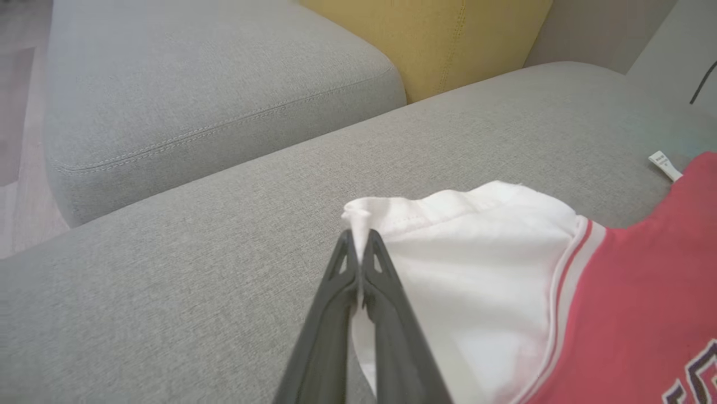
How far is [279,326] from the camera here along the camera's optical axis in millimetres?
153

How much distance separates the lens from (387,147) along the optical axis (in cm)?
26.7

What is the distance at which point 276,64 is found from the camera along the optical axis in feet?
1.354

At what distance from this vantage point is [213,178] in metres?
0.253

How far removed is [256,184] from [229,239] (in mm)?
62

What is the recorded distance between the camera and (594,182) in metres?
0.234

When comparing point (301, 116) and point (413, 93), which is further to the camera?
point (413, 93)

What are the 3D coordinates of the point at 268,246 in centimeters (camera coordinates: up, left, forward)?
(-2.2, 6.2, 18.8)

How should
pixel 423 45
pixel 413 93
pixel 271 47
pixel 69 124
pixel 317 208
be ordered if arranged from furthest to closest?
pixel 413 93 > pixel 423 45 > pixel 271 47 > pixel 69 124 > pixel 317 208

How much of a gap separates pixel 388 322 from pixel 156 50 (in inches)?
21.42

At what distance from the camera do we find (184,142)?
0.335m

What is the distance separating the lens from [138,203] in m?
0.235

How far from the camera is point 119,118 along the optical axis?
1.061 ft

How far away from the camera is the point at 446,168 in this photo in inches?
9.54

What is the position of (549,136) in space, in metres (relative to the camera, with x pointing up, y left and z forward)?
(0.080, -0.198, 0.279)

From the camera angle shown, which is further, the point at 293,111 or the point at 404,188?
the point at 293,111

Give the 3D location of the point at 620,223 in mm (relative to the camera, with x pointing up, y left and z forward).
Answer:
(-7, -204, 205)

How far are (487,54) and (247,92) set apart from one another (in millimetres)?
436

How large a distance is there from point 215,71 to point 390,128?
0.909 ft

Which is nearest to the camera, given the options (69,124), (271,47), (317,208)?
(317,208)

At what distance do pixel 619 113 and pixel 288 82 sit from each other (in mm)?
441

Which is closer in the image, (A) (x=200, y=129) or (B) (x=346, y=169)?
(B) (x=346, y=169)

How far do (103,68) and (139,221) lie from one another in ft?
1.131
